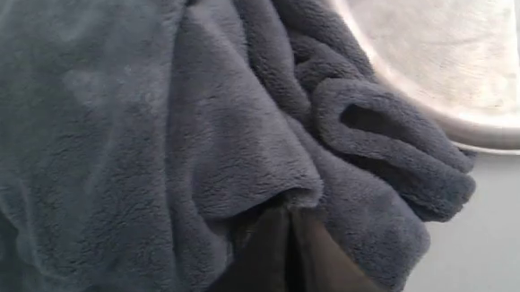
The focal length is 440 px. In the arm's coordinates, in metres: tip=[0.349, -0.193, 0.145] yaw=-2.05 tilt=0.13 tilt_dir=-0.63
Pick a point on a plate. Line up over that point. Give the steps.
Plate: pixel (430, 27)
Going straight down, the gripper lands at: (285, 167)
Offset right in the picture ~ 0.090 m
Offset up in the picture ~ 0.065 m
Picture right, in the arm's axes = (cos(yaw), sin(yaw)) = (cos(-2.05), sin(-2.05)) = (-0.461, -0.887)
Picture up, in the arm's axes = (-sin(yaw), cos(yaw)) = (0.887, -0.461)
Move = offset right * picture right + offset up * picture up = 0.090 * (-0.461, -0.887) + 0.065 * (0.887, -0.461) = (0.016, -0.110) m
New position = tip + move = (0.349, -0.193) + (0.016, -0.110) = (0.365, -0.303) m
Distance to move = sqrt(0.016**2 + (-0.110)**2) = 0.111 m
Already lined up (within 0.02 m)? 0.111 >= 0.02, so no
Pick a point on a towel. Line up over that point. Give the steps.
Towel: pixel (135, 125)
Going straight down, the gripper lands at: (285, 167)
Offset right in the picture ~ -0.065 m
Offset up in the picture ~ 0.021 m
Picture right, in the arm's axes = (cos(yaw), sin(yaw)) = (cos(-2.05), sin(-2.05)) = (-0.461, -0.887)
Picture up, in the arm's axes = (-sin(yaw), cos(yaw)) = (0.887, -0.461)
Move = offset right * picture right + offset up * picture up = -0.065 * (-0.461, -0.887) + 0.021 * (0.887, -0.461) = (0.049, 0.048) m
New position = tip + move = (0.349, -0.193) + (0.049, 0.048) = (0.398, -0.145) m
Distance to move = sqrt(0.049**2 + 0.048**2) = 0.069 m
Already lined up (within 0.02 m)? 0.069 >= 0.02, so no
